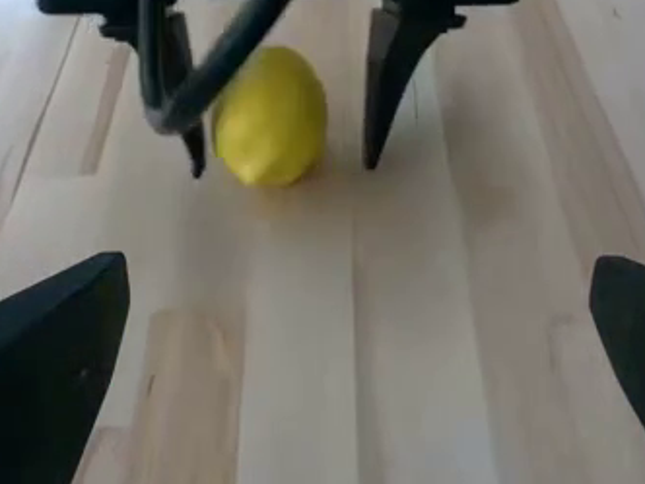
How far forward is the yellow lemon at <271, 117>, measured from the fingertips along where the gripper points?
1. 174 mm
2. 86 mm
1
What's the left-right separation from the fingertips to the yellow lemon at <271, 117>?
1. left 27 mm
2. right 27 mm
1
